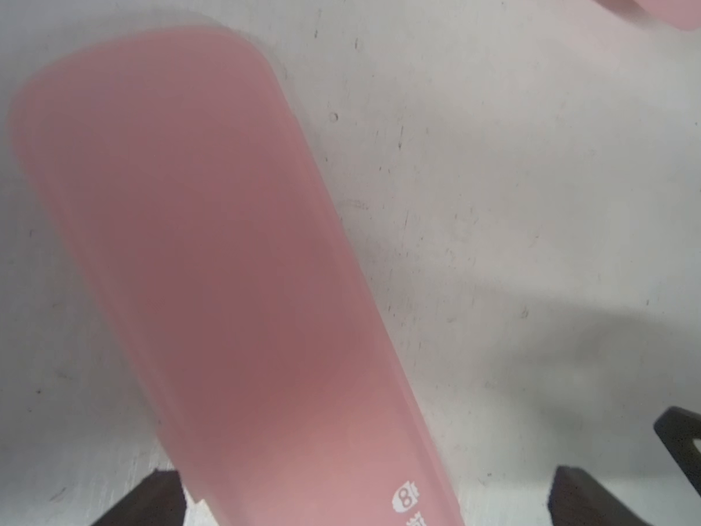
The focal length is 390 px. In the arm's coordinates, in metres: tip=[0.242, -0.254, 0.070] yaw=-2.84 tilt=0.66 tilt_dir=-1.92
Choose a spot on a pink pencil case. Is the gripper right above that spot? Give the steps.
Pink pencil case: pixel (215, 271)
Where the gripper would land: (280, 405)
Error right in the image ≈ -0.024 m
Error up in the image ≈ 0.047 m
Image right, in the arm's axes = (cos(yaw), sin(yaw)) = (cos(-2.84), sin(-2.84)) = (-0.955, -0.297)
Image up, in the arm's axes = (-sin(yaw), cos(yaw)) = (0.297, -0.955)
Move = error right * image right + error up * image up = -0.024 * (-0.955, -0.297) + 0.047 * (0.297, -0.955) = (0.037, -0.038) m
Target = tip + move = (0.242, -0.254) + (0.037, -0.038) = (0.279, -0.292) m
Distance to move = sqrt(0.037^2 + (-0.038)^2) = 0.053 m
Lined up (within 0.02 m)? 0.053 >= 0.02, so no
